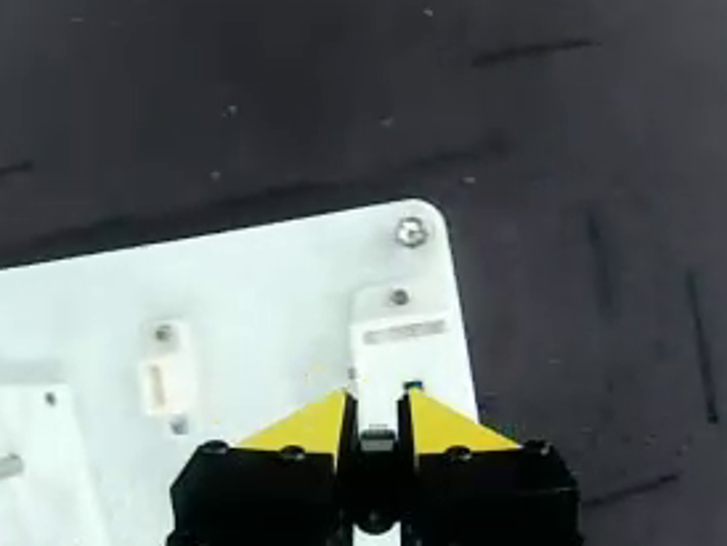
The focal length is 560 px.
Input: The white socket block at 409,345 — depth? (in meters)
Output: 0.151 meters
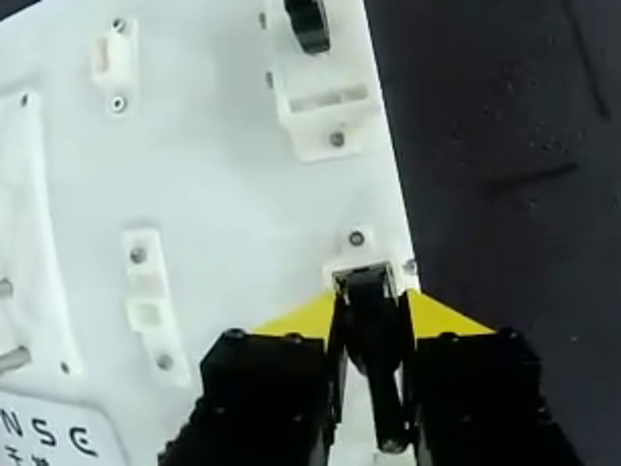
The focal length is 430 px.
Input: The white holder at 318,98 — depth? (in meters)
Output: 0.117 meters
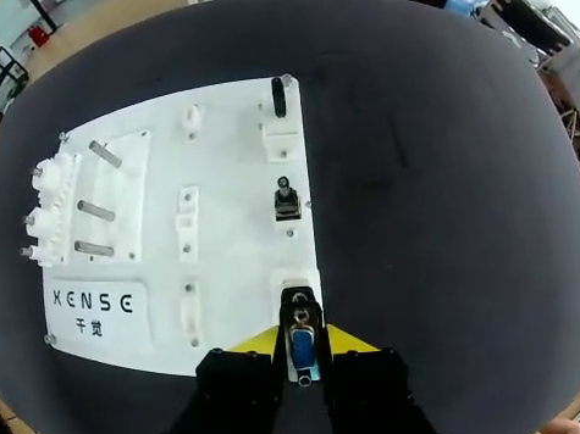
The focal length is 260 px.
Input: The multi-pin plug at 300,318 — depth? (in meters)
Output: 0.101 meters
